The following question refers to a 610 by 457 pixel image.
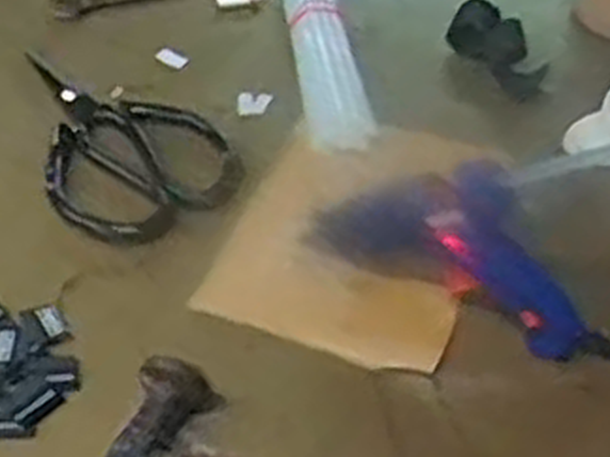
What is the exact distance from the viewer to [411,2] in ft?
2.49

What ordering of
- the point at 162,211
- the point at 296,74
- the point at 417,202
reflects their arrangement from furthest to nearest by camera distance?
the point at 296,74, the point at 162,211, the point at 417,202

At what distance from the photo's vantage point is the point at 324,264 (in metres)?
0.60

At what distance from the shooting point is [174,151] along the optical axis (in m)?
0.66

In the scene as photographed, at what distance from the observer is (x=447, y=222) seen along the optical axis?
53.5cm

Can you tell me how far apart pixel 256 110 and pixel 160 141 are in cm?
6.2

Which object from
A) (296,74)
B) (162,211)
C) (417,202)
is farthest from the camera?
(296,74)

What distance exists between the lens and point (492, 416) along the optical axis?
557mm

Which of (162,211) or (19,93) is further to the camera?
(19,93)

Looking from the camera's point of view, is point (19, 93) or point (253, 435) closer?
point (253, 435)

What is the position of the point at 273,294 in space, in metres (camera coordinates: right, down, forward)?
(-0.016, 0.034, 0.588)

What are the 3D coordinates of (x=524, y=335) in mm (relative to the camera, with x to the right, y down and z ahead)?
(108, 53, 558)

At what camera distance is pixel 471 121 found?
71.5 cm

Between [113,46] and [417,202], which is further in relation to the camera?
[113,46]

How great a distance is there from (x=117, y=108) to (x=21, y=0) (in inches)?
6.88

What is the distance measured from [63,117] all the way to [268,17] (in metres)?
0.15

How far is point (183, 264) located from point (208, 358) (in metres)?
0.07

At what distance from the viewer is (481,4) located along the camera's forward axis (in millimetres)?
742

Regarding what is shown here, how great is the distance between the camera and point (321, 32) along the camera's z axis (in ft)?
2.35

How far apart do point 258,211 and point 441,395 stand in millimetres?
148

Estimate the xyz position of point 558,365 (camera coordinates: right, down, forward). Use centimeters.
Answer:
(12.5, 6.8, 55.9)

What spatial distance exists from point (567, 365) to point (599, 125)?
185mm

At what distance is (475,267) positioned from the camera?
1.792ft
